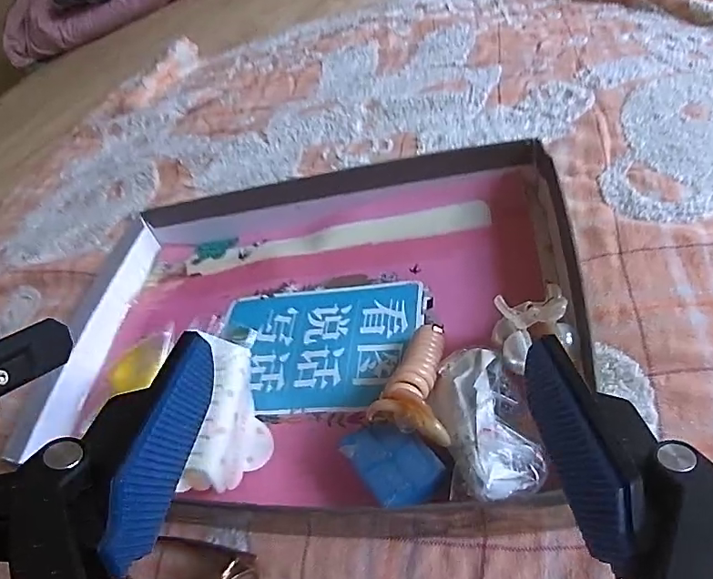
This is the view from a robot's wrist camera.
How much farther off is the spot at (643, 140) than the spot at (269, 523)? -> 4.5 inches
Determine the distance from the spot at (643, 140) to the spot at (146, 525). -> 14.7 inches
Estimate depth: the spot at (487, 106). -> 17.3 inches
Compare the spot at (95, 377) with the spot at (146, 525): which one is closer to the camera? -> the spot at (146, 525)
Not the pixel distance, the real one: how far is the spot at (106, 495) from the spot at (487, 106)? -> 17.0 inches
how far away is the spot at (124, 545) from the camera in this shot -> 2.9 inches
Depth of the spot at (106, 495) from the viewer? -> 3.0 inches
